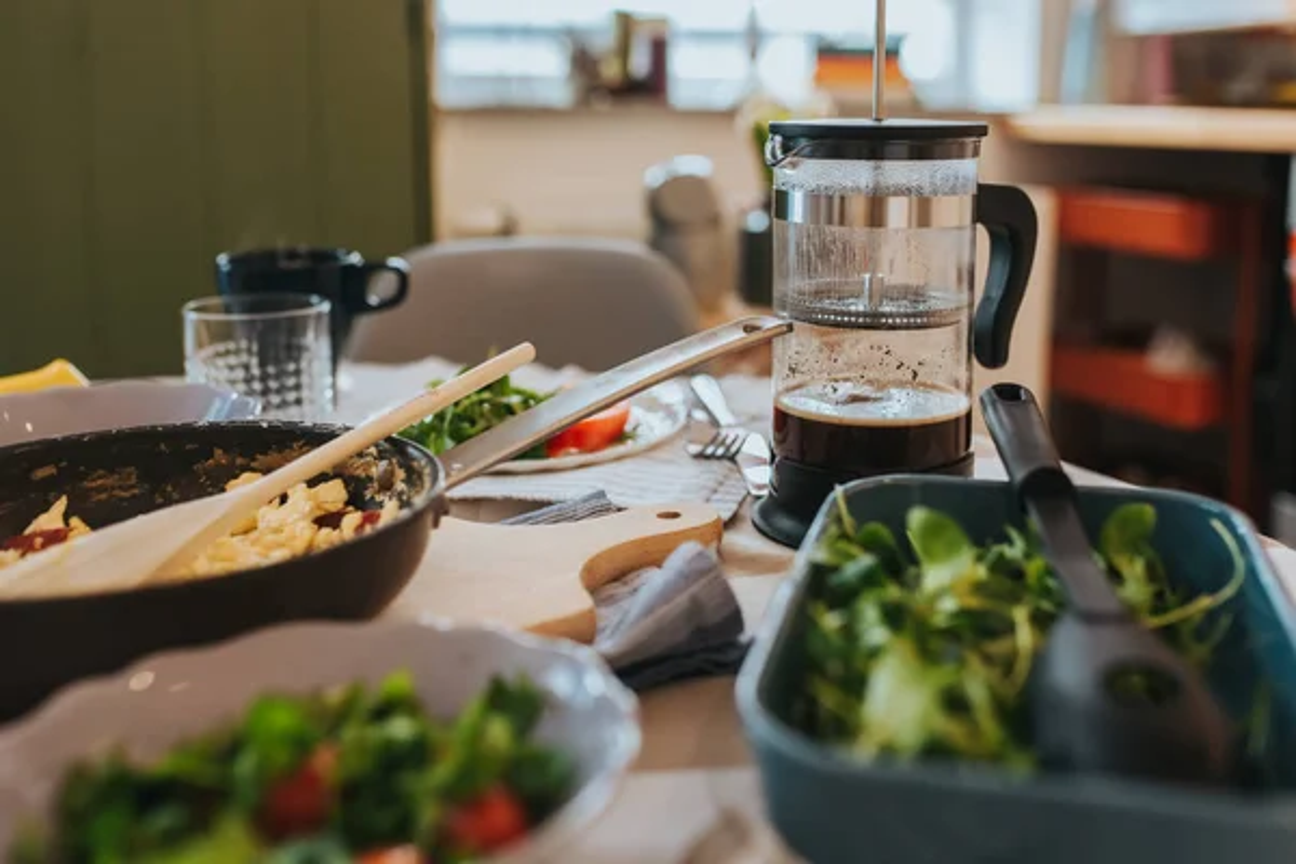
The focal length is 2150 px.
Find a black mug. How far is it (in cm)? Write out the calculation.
Location: (316, 279)
Edges: (217, 266), (405, 294)
Span in pixels = √((405 - 217)² + (294 - 266)²) = 190 px
Physical span ≈ 11.4 cm
Distance from the camera = focal length × physical span / span in pixels = 2150 × 11.4 / 190 = 129.0 cm
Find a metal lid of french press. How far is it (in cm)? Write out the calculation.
Location: (873, 139)
Edges: (767, 141), (988, 132)
Span in pixels = √((988 - 767)² + (141 - 132)²) = 221 px
Physical span ≈ 10.2 cm
Distance from the camera = focal length × physical span / span in pixels = 2150 × 10.2 / 221 = 99.2 cm
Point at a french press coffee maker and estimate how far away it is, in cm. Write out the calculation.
Location: (884, 301)
Edges: (798, 543), (914, 124)
Span in pixels = √((914 - 798)² + (543 - 124)²) = 435 px
Physical span ≈ 21.2 cm
Distance from the camera = focal length × physical span / span in pixels = 2150 × 21.2 / 435 = 104.8 cm
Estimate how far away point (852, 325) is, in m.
1.04
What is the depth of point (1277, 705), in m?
0.79
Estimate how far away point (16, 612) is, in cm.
78.9
